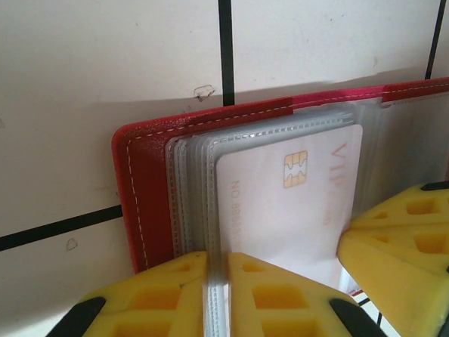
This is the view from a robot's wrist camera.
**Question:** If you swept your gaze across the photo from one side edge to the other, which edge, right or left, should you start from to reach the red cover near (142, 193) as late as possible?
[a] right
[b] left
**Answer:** a

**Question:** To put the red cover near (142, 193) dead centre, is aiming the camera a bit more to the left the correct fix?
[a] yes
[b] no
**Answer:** a

